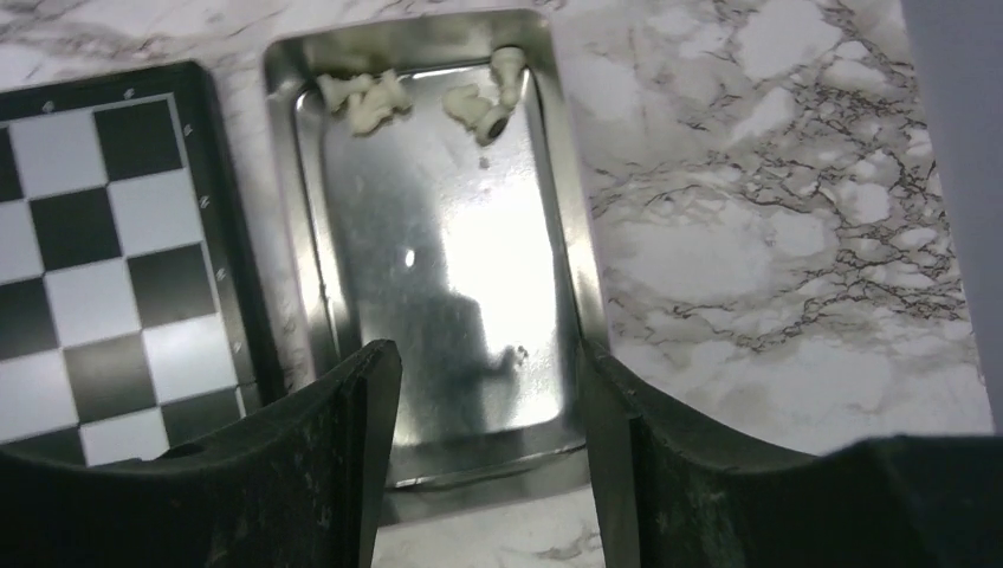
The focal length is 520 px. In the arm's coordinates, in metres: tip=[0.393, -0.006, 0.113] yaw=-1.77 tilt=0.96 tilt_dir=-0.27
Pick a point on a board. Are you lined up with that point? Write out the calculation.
Board: pixel (137, 349)
Where the gripper would land if lowered straight down: (476, 343)
Error right in the picture: about -0.143 m
Error up in the picture: about 0.000 m
Picture right, in the arm's axes = (cos(yaw), sin(yaw)) = (cos(-1.77), sin(-1.77)) = (-0.198, -0.980)
Picture up, in the arm's axes = (-sin(yaw), cos(yaw)) = (0.980, -0.198)
Move = error right * picture right + error up * picture up = -0.143 * (-0.198, -0.980) + 0.000 * (0.980, -0.198) = (0.028, 0.140) m
Target = tip + move = (0.393, -0.006) + (0.028, 0.140) = (0.421, 0.134) m
Distance to move = sqrt(0.028^2 + 0.140^2) = 0.143 m
Lined up (within 0.02 m)? 0.143 >= 0.02, so no
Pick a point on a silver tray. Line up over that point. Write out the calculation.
Silver tray: pixel (440, 221)
Where the gripper would land if lowered straight down: (476, 343)
Error right in the picture: about -0.017 m
Error up in the picture: about 0.057 m
Picture right, in the arm's axes = (cos(yaw), sin(yaw)) = (cos(-1.77), sin(-1.77)) = (-0.198, -0.980)
Picture up, in the arm's axes = (-sin(yaw), cos(yaw)) = (0.980, -0.198)
Move = error right * picture right + error up * picture up = -0.017 * (-0.198, -0.980) + 0.057 * (0.980, -0.198) = (0.059, 0.005) m
Target = tip + move = (0.393, -0.006) + (0.059, 0.005) = (0.452, -0.001) m
Distance to move = sqrt(0.059^2 + 0.005^2) = 0.059 m
Lined up before the move (within 0.02 m)? 0.059 >= 0.02, so no
